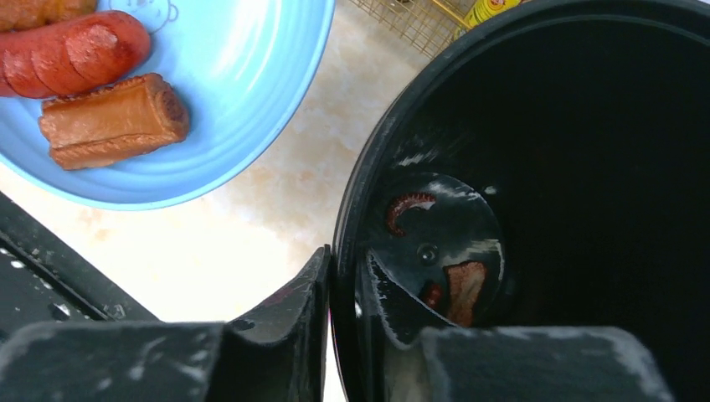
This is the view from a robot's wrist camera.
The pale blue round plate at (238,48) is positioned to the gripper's left.
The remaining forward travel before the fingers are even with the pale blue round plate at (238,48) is 0.075 m.
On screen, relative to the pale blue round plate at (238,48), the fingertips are lower.
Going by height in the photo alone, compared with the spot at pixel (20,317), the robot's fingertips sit higher.
